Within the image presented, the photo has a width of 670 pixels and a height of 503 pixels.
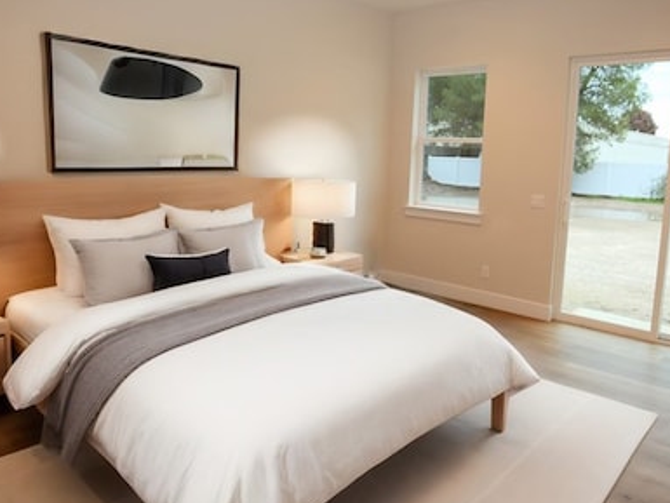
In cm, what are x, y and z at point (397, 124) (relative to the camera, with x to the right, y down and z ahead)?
(66, -132, 538)

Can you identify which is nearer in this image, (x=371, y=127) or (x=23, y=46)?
(x=23, y=46)

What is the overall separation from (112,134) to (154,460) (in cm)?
237

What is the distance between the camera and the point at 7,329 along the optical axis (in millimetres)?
2867

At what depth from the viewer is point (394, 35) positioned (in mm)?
5242

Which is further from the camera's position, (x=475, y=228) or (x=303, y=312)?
(x=475, y=228)

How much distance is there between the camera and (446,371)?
2300 millimetres

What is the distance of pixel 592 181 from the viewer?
4.25 metres

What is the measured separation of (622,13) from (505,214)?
6.12 feet

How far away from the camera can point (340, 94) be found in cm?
489

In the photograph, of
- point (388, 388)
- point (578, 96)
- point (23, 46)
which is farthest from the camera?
point (578, 96)

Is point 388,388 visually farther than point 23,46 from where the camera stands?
No

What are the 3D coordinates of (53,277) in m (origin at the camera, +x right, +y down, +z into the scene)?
(-1.68, 0.15, 3.35)

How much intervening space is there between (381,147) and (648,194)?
254 cm

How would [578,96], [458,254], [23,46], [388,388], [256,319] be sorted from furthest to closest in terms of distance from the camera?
1. [458,254]
2. [578,96]
3. [23,46]
4. [256,319]
5. [388,388]

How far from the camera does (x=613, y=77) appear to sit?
4.03m

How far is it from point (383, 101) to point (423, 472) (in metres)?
3.87

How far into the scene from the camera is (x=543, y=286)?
14.8ft

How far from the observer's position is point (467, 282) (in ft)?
16.6

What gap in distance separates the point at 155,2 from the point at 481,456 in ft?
11.2

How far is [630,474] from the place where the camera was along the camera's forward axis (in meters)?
2.42

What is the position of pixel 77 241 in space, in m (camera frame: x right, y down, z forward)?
(-1.38, -0.07, 2.99)

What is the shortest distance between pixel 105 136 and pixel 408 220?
3.01 m
